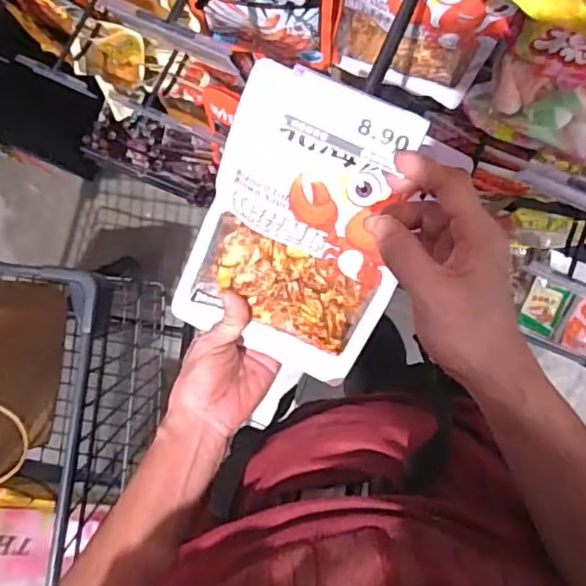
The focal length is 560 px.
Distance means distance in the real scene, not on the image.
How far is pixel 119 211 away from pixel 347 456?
1.13 metres

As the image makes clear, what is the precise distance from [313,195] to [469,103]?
1.010ft

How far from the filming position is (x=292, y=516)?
0.38 metres

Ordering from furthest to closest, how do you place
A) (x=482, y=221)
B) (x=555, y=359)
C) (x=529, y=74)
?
(x=555, y=359) → (x=529, y=74) → (x=482, y=221)

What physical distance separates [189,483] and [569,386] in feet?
3.67

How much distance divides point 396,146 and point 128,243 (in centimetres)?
115.2

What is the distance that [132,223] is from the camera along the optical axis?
54.89 inches

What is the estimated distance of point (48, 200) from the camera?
140.3 centimetres

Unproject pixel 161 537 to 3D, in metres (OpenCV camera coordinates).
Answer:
(-0.095, 0.176, 0.443)

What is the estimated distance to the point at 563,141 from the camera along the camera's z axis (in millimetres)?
571

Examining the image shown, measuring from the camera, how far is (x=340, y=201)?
42.5 cm

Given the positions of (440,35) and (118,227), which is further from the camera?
(118,227)

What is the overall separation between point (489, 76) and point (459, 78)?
3.6cm

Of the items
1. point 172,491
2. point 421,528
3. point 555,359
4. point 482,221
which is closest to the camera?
point 482,221

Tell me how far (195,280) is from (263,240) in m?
0.08

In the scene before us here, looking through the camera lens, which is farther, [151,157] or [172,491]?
[151,157]

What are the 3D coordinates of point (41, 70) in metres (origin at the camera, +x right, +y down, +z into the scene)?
(-0.334, -0.296, 0.730)

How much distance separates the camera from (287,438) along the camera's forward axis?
17.75 inches

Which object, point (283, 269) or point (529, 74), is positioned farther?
point (529, 74)

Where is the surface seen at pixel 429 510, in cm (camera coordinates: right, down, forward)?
(8.7, 13.5, 36.7)

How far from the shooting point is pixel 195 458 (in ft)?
1.56

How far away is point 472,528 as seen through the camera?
0.37m

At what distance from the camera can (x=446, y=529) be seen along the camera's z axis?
1.157ft
